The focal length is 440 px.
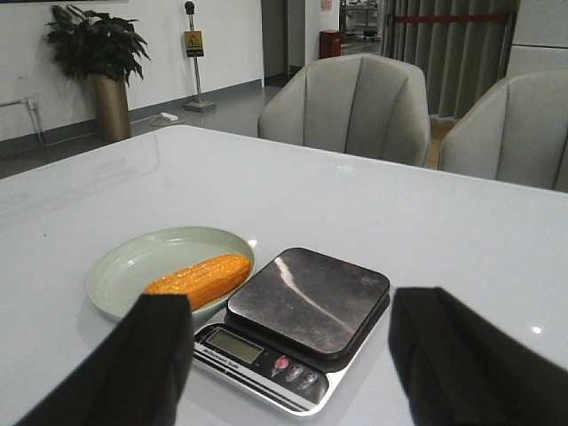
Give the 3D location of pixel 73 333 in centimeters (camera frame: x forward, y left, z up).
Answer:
(47.2, 22.3, -14.0)

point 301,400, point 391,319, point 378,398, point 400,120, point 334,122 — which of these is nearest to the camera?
point 391,319

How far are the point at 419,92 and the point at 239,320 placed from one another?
0.865 m

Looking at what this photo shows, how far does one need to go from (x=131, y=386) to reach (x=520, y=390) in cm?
6.5

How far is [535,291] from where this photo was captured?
51.9 cm

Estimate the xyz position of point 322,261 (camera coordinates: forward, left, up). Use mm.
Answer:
(516, -49, -69)

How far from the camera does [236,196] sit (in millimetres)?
783

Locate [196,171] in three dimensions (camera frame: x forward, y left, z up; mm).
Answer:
(895, 174, 63)

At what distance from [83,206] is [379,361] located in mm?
568

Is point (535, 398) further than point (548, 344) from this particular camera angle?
No

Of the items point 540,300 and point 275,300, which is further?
point 540,300

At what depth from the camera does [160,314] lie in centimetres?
10.0

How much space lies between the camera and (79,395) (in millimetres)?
74

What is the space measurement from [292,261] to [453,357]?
43.4cm

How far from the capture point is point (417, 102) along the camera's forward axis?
108.8cm

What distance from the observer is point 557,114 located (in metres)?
0.988

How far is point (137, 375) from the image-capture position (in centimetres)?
8.0

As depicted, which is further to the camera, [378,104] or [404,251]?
[378,104]

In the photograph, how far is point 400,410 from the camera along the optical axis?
37.1 cm

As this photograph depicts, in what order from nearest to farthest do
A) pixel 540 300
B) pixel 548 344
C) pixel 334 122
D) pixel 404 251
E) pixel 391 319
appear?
pixel 391 319
pixel 548 344
pixel 540 300
pixel 404 251
pixel 334 122

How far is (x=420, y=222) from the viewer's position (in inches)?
26.71

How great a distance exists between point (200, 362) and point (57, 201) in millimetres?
514

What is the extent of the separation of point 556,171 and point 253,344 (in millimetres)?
904
